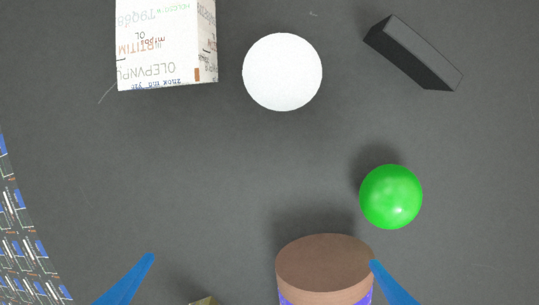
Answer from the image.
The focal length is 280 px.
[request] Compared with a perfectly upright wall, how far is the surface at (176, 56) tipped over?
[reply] 90 deg
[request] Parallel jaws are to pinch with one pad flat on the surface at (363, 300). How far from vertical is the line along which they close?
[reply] 42 deg
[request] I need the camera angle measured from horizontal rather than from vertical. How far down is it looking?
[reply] 76 deg
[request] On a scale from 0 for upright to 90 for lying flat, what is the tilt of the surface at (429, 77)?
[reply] 0 deg
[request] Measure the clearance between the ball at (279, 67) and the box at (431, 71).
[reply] 33 mm
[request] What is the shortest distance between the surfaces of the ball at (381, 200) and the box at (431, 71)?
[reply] 51 mm
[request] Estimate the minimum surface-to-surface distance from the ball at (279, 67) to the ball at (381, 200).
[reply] 57 mm
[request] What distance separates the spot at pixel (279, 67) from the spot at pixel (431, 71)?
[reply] 79 mm
